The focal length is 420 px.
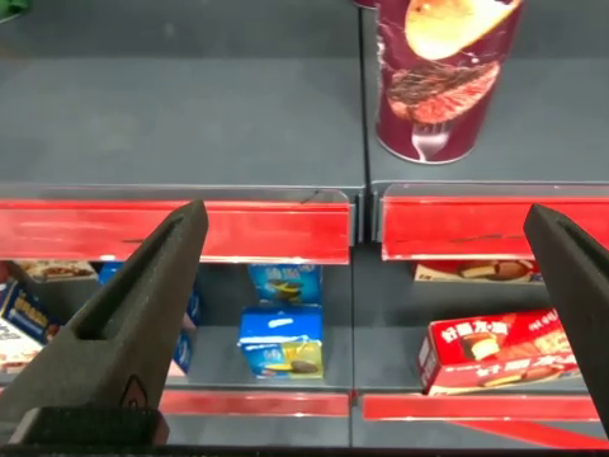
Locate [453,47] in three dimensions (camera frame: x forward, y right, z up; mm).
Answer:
(191, 71, 86)

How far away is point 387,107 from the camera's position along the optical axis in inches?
9.29

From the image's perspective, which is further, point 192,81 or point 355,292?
point 355,292

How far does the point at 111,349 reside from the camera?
0.249ft

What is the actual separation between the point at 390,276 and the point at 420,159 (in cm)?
43.5

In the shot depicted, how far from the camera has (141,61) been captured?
0.333m

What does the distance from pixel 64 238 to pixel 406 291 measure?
492 millimetres

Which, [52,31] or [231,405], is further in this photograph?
[231,405]

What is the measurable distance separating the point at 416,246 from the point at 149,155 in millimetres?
178

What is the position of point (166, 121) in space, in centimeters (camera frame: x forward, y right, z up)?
(29.0, -9.3, 7.3)

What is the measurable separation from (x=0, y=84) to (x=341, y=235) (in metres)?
0.289

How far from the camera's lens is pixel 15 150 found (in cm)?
28.8

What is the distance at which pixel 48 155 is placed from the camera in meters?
0.282

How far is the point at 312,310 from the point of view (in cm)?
50.4

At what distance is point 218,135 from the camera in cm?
27.8

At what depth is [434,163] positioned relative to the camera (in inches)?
9.71

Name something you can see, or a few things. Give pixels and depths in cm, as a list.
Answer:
- maroon can (444,76): 20.2 cm

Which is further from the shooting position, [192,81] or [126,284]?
[192,81]
